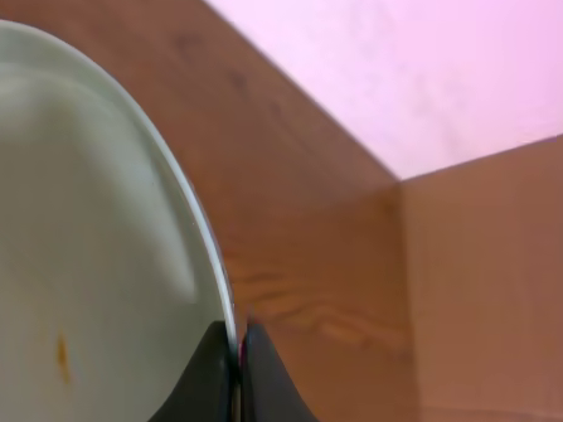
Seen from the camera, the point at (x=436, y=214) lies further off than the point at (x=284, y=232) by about 0.285 m.
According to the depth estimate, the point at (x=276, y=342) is 0.447 m from the camera.
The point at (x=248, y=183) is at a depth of 0.478 m.
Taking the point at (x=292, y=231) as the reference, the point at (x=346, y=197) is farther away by 0.142 m.
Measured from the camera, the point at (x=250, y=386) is 0.065 m away.
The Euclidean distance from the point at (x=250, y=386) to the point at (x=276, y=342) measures 0.398 m.
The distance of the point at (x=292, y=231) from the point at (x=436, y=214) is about 0.382 m.
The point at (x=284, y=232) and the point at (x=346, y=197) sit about 0.192 m from each other.
